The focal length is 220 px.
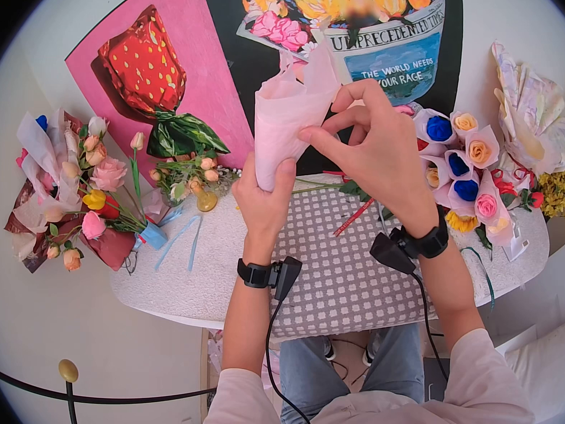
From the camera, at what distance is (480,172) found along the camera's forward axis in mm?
369

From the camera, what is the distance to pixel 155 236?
49.1cm

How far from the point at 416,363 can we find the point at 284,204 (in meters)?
0.60

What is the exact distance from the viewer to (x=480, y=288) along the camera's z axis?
0.29 metres

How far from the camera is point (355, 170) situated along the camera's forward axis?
198mm

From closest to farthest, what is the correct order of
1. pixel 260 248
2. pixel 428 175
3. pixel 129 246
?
pixel 260 248
pixel 428 175
pixel 129 246

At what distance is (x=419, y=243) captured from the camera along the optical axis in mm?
212

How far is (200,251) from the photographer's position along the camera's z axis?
483 millimetres

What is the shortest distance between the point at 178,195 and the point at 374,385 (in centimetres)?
75.4

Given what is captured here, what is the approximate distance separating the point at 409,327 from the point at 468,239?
0.34 metres

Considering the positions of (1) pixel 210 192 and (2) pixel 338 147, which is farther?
(1) pixel 210 192

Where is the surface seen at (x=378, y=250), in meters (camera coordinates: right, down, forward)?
(0.112, 0.044, 0.241)

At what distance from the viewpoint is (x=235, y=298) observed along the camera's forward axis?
1.072ft

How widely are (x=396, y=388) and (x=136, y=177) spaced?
0.86m

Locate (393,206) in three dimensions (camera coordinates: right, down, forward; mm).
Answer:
(109, -6, 199)

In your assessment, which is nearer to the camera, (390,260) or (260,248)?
(390,260)

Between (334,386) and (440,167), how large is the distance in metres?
0.65

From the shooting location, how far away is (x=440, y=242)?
19.8cm

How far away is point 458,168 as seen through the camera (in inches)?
13.39

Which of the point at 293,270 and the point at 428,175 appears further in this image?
the point at 428,175

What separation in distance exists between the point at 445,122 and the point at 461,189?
142mm

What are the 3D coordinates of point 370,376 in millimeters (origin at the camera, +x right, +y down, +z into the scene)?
(263, 499, 499)

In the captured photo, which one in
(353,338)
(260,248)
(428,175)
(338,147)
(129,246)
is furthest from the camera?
(353,338)
